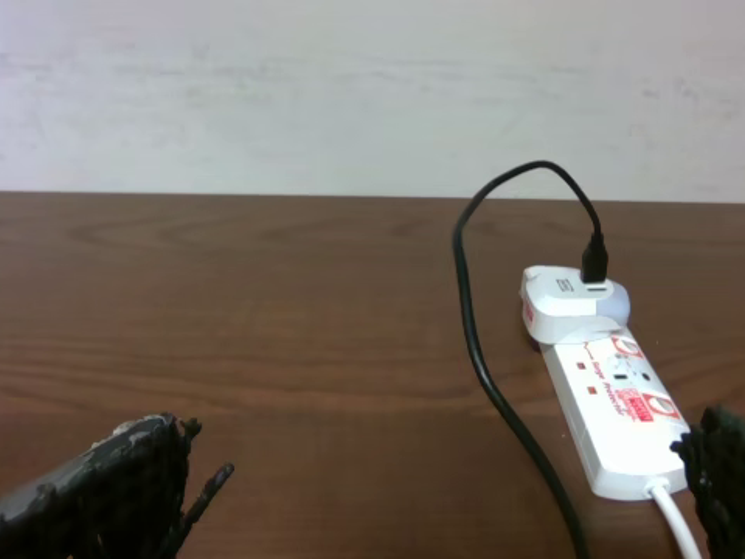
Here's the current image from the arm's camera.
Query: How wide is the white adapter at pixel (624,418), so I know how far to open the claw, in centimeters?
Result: Roughly 6.3 centimeters.
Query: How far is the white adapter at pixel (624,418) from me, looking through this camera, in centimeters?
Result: It's roughly 28.3 centimeters from the lens.
